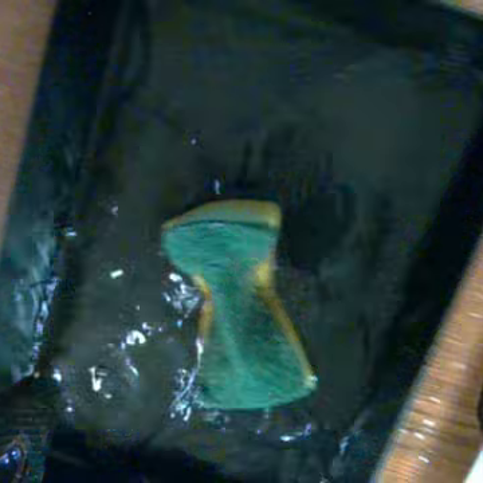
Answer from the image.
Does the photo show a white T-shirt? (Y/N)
N
